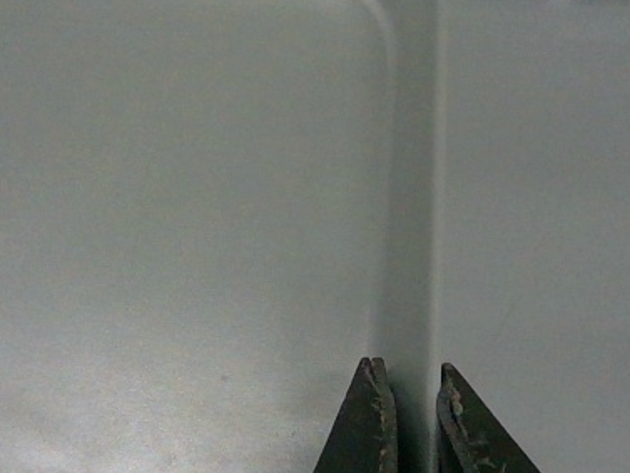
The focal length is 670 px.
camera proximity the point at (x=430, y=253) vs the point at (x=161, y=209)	The point at (x=430, y=253)
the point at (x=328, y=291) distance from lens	113 mm
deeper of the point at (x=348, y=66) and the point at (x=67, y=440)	The point at (x=348, y=66)
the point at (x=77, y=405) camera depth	105 mm
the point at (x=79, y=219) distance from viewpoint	121 mm
